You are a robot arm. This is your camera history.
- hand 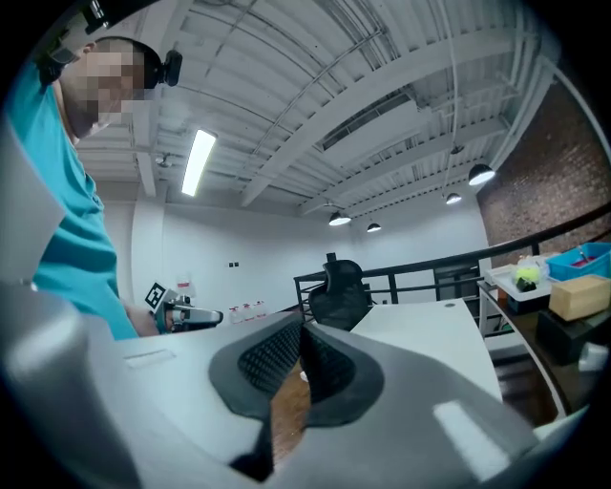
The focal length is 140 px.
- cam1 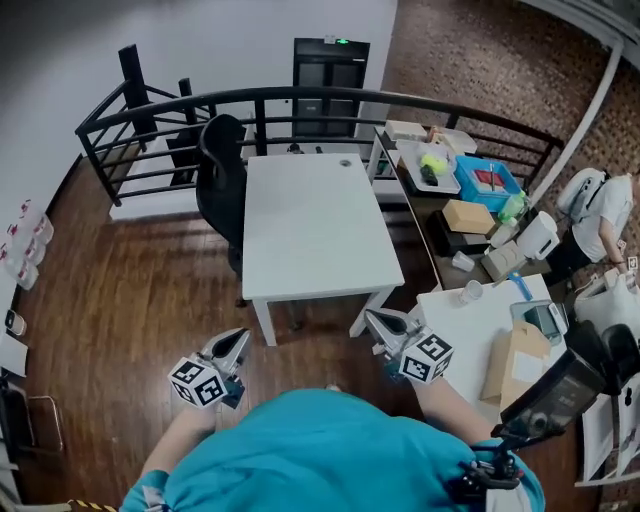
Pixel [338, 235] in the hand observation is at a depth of 488 cm.
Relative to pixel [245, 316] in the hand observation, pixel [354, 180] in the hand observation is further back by 59 cm.
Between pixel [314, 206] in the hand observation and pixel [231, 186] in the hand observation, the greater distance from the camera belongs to pixel [314, 206] in the hand observation.
